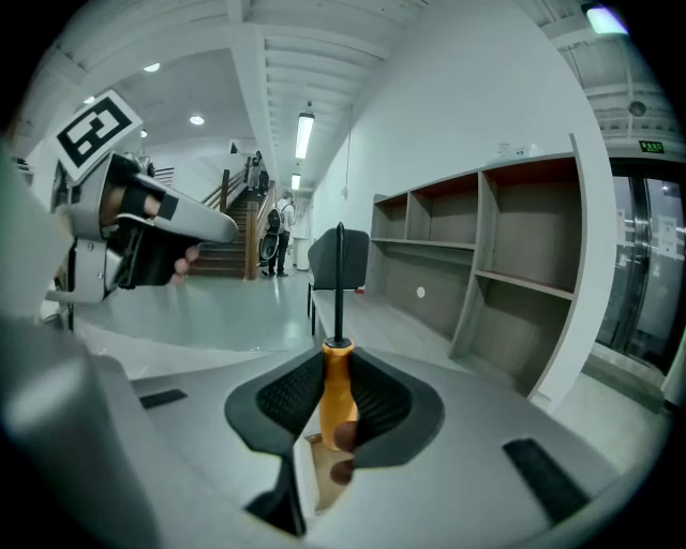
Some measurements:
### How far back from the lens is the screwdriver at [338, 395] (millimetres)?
approx. 96 mm

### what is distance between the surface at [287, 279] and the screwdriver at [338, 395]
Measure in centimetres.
approx. 279.5 cm

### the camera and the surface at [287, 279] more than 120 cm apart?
yes

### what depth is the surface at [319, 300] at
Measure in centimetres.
approx. 80.3 cm

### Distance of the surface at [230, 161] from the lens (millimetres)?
approx. 3698 mm

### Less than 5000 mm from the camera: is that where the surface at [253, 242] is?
yes

